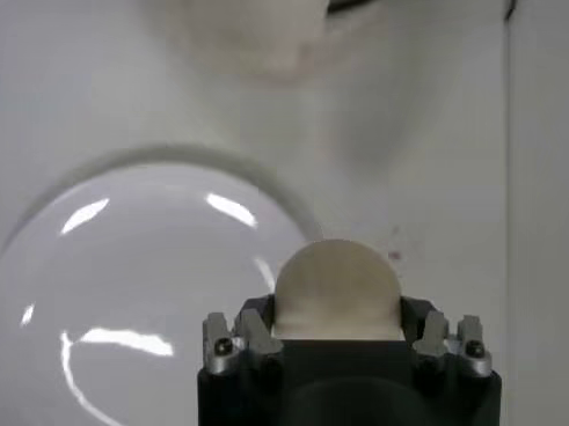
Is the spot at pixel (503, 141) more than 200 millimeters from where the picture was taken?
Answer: Yes.
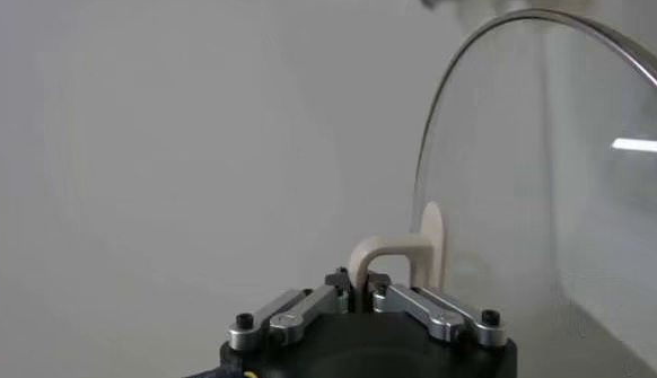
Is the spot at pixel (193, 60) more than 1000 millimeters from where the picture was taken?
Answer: No.
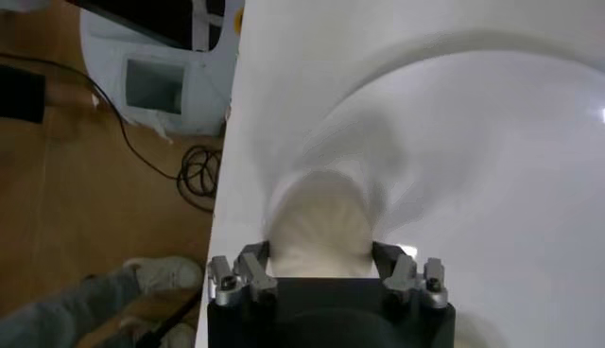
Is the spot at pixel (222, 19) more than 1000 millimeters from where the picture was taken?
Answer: No.
